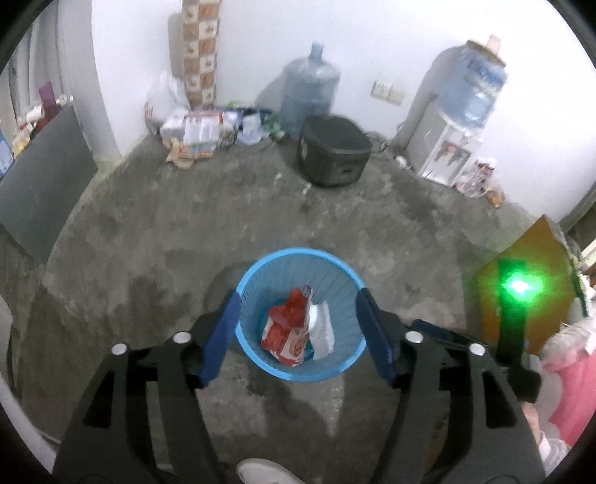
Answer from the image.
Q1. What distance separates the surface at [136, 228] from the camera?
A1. Around 0.664 m.

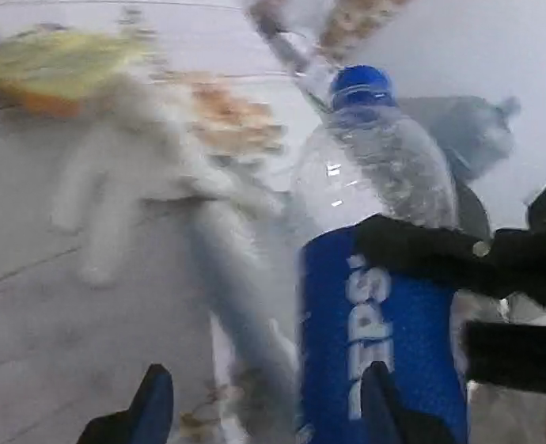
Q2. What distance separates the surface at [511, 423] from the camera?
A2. Around 1.286 m.

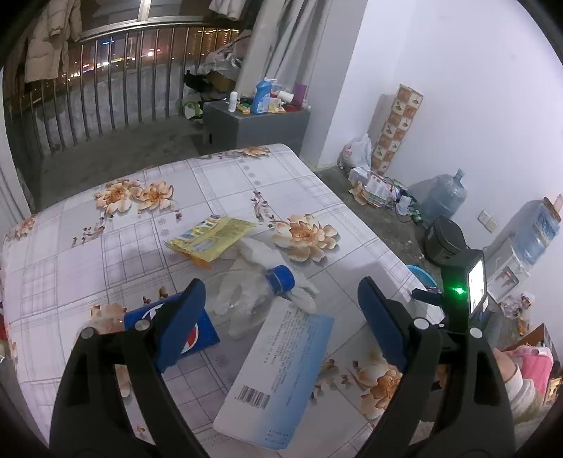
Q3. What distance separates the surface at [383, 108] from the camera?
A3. Around 1.416 m.

